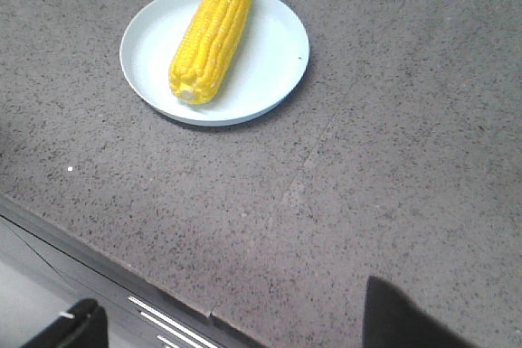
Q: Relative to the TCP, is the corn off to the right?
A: no
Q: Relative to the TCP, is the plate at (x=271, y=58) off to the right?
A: yes
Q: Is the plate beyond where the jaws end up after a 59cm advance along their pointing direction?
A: no
